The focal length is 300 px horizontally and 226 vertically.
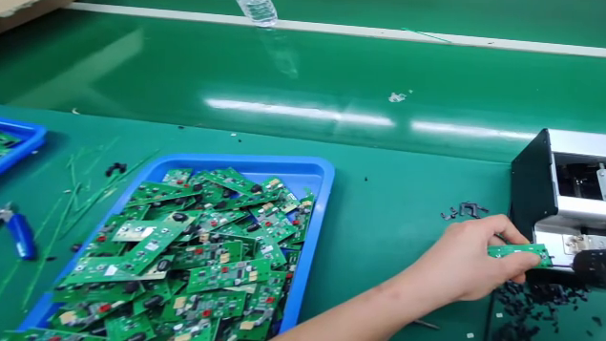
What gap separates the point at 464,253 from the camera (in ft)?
0.85

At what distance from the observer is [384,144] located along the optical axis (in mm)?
484

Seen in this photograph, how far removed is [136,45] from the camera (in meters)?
1.04

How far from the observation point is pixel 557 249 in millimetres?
270

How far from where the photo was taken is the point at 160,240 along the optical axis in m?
0.43

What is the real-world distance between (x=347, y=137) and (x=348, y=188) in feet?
0.40

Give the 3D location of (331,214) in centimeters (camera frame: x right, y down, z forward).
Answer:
(4.2, 8.0, 45.9)

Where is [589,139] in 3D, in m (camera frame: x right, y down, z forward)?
(0.301, -0.035, 0.245)

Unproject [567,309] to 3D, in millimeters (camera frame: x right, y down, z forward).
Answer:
(294, 218, 308)

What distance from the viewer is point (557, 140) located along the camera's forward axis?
0.25 meters

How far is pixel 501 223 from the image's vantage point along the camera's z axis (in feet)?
0.91

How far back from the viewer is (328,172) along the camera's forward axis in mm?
440

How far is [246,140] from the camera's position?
55.5 cm
